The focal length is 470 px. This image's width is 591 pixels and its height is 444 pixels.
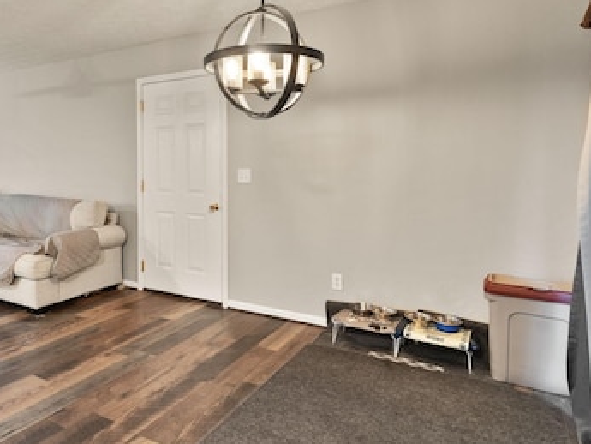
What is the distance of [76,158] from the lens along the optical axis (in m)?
4.75

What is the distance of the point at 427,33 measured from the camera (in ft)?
10.8

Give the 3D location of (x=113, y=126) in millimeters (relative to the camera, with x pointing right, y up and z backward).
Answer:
(-1836, 965, -4457)

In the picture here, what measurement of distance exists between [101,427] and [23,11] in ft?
9.58

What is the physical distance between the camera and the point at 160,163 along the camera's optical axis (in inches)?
168

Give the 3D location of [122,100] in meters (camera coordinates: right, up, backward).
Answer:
(-1.72, 1.21, -4.38)

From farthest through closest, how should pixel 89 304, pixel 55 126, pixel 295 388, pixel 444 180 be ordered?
pixel 55 126, pixel 89 304, pixel 444 180, pixel 295 388

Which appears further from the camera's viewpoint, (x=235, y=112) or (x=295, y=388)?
(x=235, y=112)

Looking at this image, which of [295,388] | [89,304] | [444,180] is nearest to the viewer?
[295,388]

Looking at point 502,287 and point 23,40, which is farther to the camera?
point 23,40

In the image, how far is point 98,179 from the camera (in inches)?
183

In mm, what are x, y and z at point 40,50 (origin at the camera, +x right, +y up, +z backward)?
(-2540, 1702, -4187)

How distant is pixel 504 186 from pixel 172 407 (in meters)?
2.37

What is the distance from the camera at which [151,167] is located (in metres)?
4.31

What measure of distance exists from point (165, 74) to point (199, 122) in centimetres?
60

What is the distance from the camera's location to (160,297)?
14.2ft

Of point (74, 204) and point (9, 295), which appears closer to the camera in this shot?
point (9, 295)

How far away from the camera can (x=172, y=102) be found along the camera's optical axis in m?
4.13

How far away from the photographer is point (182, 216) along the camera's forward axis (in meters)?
4.24

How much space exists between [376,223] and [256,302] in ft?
3.94

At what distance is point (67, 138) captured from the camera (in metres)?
4.75

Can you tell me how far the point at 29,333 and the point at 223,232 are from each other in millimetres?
1698

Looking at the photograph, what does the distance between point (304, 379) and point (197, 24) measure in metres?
2.79
